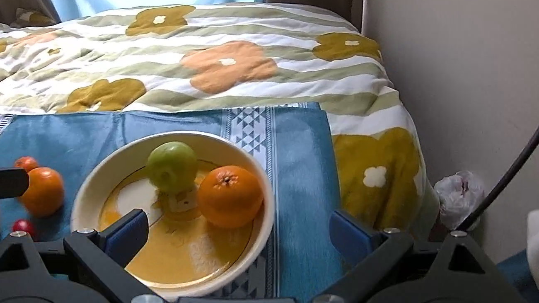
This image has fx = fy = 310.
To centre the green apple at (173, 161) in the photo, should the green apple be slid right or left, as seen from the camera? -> Right.
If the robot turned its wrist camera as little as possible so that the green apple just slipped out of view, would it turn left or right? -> Right.
